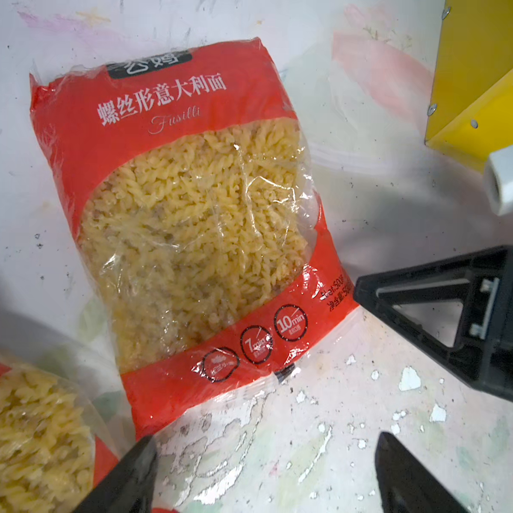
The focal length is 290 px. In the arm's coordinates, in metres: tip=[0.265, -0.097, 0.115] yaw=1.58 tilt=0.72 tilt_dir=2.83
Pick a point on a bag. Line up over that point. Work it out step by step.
Bag: pixel (174, 146)
Spot straight below the gripper: (217, 393)
Gap right in the image: about -0.036 m
Gap up in the image: about 0.128 m
Image right, in the arm's axes = (cos(yaw), sin(yaw)) = (cos(1.58), sin(1.58)) = (-0.009, 1.000)
Image up, in the arm's axes = (-sin(yaw), cos(yaw)) = (-1.000, -0.009)
Move = gap right * image right + gap up * image up = -0.036 * (-0.009, 1.000) + 0.128 * (-1.000, -0.009) = (-0.128, -0.037) m
Goal = tip + move = (0.265, -0.097) + (-0.128, -0.037) = (0.137, -0.134) m
Length of the move = sqrt((-0.128)^2 + (-0.037)^2) = 0.133 m
Already lined up (within 0.02 m)? 0.133 >= 0.02, so no
